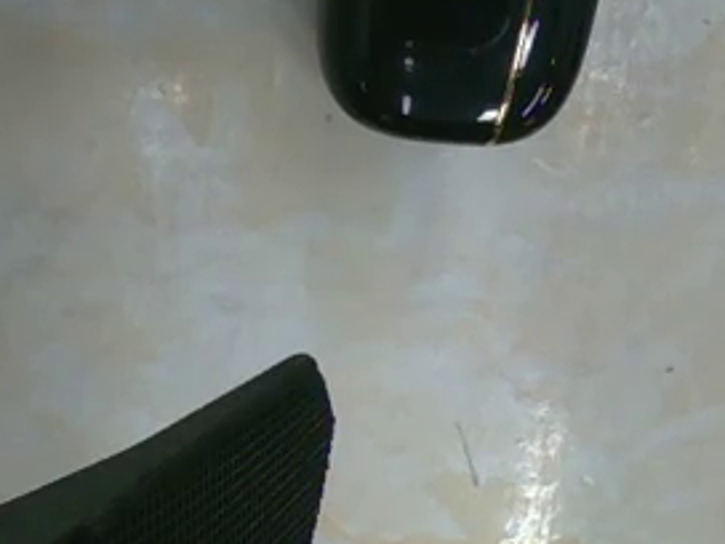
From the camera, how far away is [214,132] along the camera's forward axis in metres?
0.21

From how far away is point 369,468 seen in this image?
25.5cm

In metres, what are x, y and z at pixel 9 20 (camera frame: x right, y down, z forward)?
(-0.053, -0.039, 0.197)

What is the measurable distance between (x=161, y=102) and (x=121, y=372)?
5.4cm

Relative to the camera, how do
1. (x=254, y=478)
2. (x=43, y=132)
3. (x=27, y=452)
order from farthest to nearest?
(x=27, y=452) → (x=43, y=132) → (x=254, y=478)

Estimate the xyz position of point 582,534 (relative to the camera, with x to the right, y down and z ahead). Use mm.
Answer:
(53, 64, 278)

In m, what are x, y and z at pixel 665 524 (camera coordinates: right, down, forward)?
(0.075, 0.063, 0.281)

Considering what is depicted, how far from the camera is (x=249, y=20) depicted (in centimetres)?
20.3

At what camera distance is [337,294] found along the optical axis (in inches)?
9.14

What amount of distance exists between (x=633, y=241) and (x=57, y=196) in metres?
0.11

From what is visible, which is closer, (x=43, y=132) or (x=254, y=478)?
(x=254, y=478)

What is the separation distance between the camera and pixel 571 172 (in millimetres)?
227

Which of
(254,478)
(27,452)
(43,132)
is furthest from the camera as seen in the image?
(27,452)

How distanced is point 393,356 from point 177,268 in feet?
0.15

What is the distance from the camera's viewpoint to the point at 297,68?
20.8 centimetres

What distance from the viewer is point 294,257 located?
22.6cm

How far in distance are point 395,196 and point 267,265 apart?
0.088 ft

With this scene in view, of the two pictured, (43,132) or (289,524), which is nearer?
(289,524)

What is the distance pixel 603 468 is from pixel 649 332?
0.04 meters

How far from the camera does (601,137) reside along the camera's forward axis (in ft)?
0.74

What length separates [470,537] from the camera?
0.889ft

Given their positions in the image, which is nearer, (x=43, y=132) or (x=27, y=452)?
(x=43, y=132)

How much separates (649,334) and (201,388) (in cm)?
9.4
